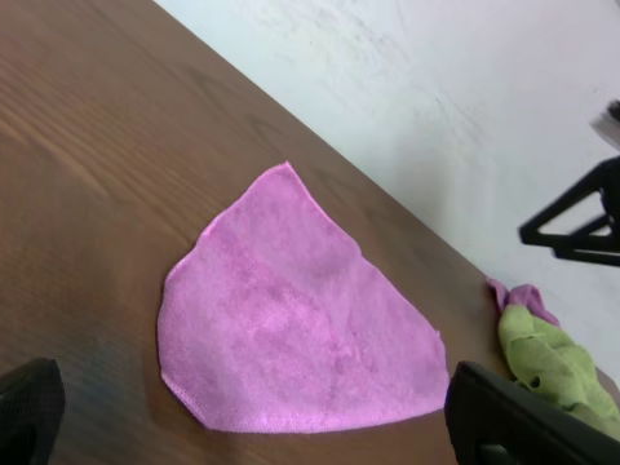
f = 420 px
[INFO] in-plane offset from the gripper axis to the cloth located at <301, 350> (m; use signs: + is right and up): 0.04, -0.15
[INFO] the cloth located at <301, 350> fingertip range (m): 0.24
